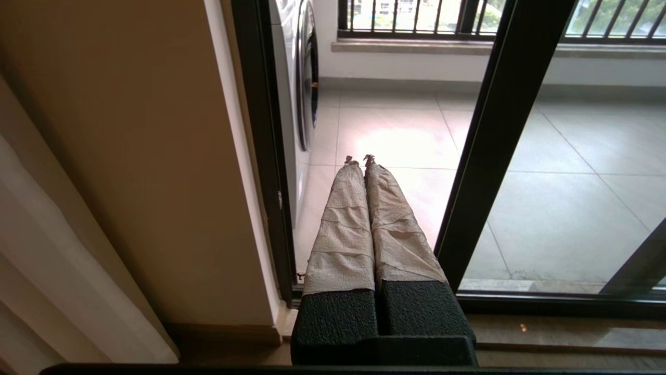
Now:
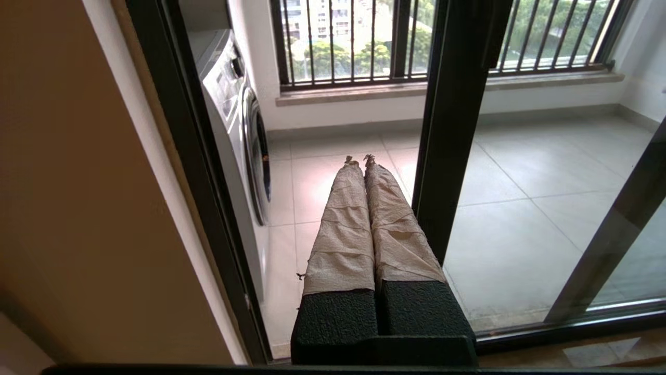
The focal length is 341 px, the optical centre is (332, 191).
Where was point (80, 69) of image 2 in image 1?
out of view
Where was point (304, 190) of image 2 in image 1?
[349, 136]
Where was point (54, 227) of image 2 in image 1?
[99, 49]
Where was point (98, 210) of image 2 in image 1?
[142, 32]
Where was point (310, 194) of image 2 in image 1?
[354, 141]
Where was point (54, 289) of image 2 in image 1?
[96, 133]
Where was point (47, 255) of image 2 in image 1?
[91, 87]
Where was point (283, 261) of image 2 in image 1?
[319, 200]
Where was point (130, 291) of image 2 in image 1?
[166, 147]
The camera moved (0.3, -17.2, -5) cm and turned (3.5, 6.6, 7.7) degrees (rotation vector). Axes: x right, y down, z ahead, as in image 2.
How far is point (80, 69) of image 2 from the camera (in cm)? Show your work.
Match in image 1: out of view, so can't triangulate
Depth by eye ≈ 35.6 cm
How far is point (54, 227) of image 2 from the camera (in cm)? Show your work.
Match in image 1: (99, 49)
Lens distortion: small
Corrected for the turn = (99, 49) rotated by (-3.5, -6.6, -7.7) degrees = (25, 98)
Shift in y = 98 - 227 = -129 px
Pixels from centre = 98 - 191 = -93 px
Depth = (focal length · move down - pixels from centre · move ahead) / shift = (341 · (-17.2) - (-93) · (-5)) / (-129) = (-5865.2 - 465) / (-129) = -6330.2 / (-129) = 49.1 cm
